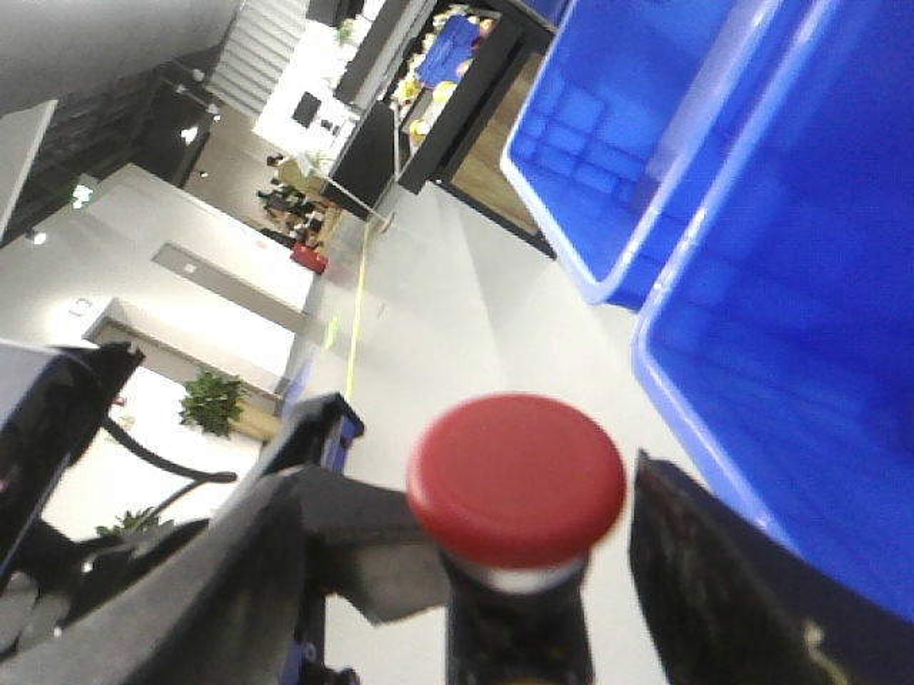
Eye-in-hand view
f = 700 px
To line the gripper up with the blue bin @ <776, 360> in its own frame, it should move 166 mm to the right and 74 mm down.
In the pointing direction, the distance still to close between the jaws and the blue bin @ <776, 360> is 236 mm.
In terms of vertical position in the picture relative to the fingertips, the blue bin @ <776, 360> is further up.
